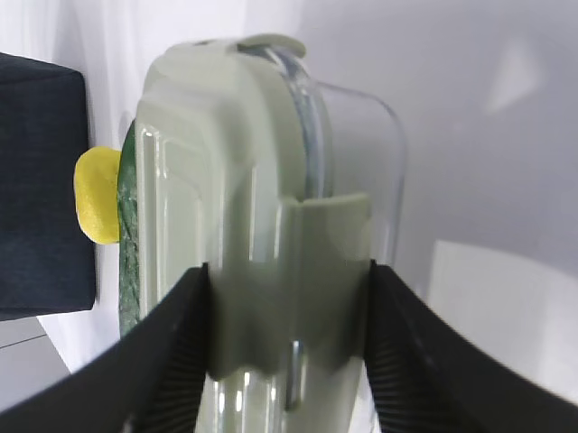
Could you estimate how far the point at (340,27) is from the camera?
Approximately 0.163 m.

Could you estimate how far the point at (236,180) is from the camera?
Approximately 0.102 m.

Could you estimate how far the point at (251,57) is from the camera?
Approximately 0.110 m.

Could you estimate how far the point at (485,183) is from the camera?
Approximately 0.130 m.

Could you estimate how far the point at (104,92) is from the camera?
Approximately 0.367 m.

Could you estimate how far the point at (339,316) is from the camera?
Approximately 0.102 m.

